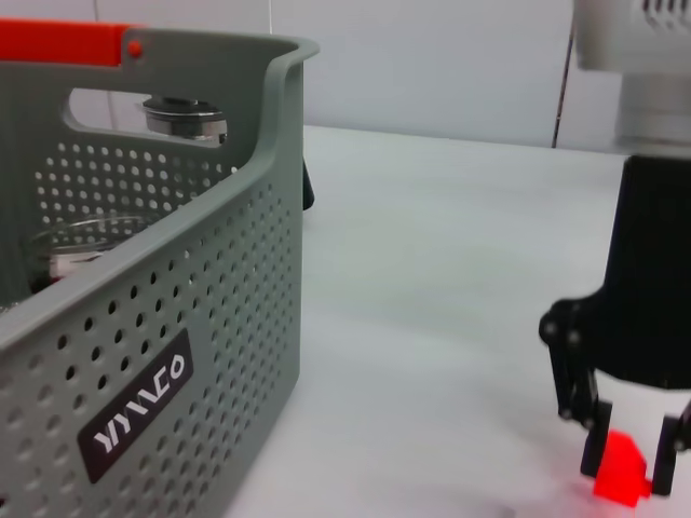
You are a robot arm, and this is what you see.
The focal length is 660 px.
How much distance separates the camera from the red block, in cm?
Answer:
around 27.9 centimetres
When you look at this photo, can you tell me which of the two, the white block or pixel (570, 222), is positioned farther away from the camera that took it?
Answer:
This photo doesn't show any white block.
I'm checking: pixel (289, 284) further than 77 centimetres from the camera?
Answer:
no
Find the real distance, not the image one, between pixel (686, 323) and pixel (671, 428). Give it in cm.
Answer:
around 6.8 centimetres
